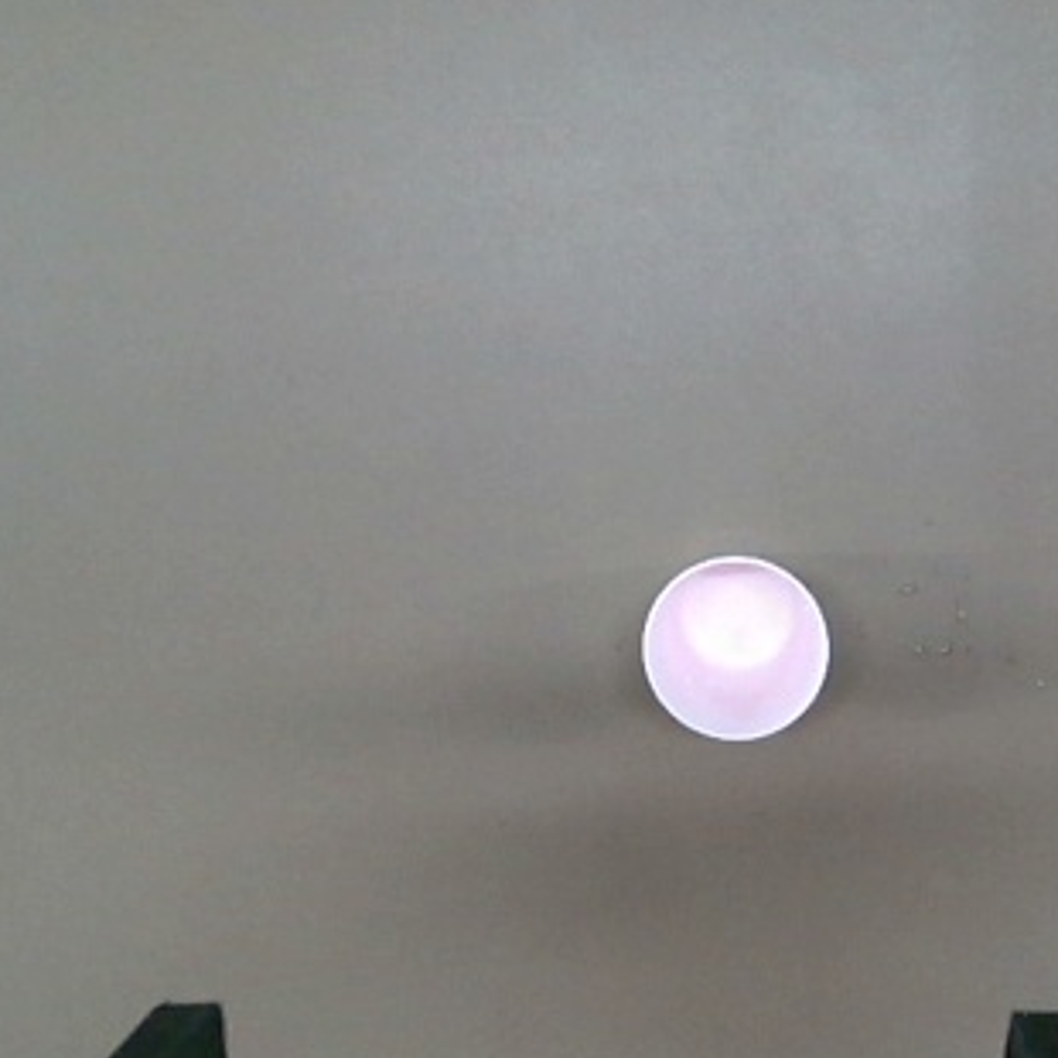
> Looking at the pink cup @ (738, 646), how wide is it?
That'd be about 0.080m.
